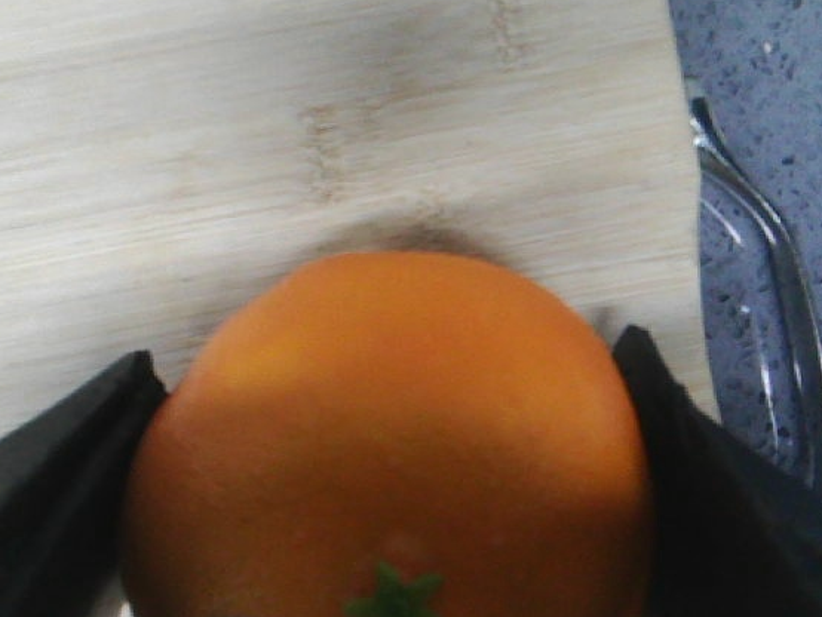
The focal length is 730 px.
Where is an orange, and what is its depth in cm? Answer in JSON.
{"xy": [408, 416], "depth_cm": 8.5}
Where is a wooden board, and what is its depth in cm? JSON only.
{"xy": [174, 117], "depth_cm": 14.0}
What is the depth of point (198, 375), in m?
0.10
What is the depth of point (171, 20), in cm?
14.0
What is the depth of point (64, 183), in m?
0.14
